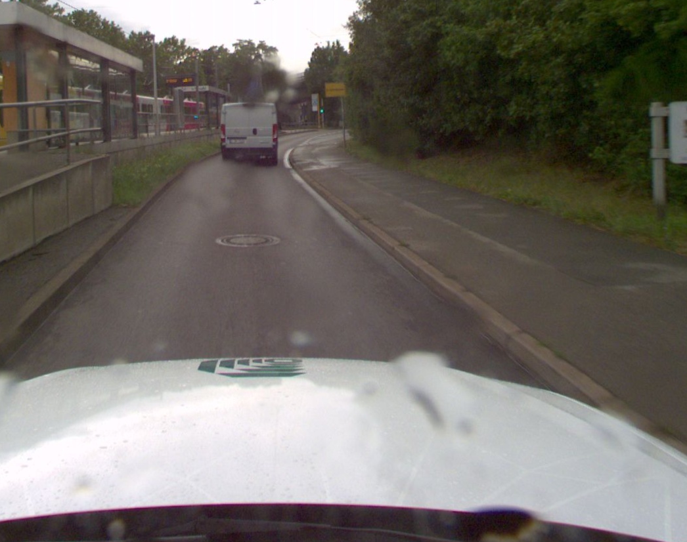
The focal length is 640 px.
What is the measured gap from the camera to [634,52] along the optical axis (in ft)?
30.6

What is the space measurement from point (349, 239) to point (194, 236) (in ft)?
6.77

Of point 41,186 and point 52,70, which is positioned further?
point 52,70

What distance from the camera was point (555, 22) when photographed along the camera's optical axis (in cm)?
951

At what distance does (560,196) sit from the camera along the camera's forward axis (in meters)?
10.0

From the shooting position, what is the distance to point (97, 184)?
9.30m

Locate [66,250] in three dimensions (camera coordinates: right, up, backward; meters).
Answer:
(-3.08, 0.18, -6.80)

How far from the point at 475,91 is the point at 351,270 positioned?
927cm

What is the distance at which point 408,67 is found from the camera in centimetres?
1703

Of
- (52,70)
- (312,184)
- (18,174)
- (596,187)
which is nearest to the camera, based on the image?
(18,174)

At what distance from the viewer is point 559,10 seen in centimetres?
966

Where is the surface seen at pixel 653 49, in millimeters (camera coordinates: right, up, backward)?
(3981, 2875, -8624)

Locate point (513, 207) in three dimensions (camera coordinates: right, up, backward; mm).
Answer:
(2398, 974, -9799)

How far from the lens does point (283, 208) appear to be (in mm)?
11296

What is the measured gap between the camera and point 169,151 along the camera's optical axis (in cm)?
2166

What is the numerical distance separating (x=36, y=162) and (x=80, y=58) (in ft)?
23.4

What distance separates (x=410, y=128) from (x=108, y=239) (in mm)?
13528

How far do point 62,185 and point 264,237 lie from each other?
2724 millimetres

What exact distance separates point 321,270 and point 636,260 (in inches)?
113

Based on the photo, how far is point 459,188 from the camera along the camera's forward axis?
12.2 metres

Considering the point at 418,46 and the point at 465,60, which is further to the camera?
the point at 418,46

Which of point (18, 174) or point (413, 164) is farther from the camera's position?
point (413, 164)

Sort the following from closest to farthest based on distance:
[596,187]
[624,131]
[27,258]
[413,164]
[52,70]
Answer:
[27,258] → [624,131] → [596,187] → [52,70] → [413,164]
